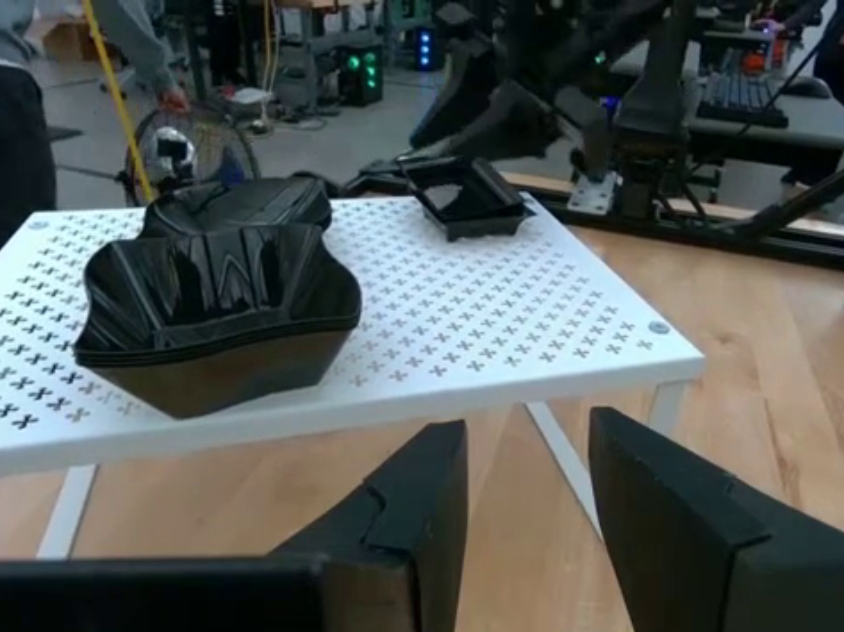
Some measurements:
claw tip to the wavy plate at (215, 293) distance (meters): 0.17
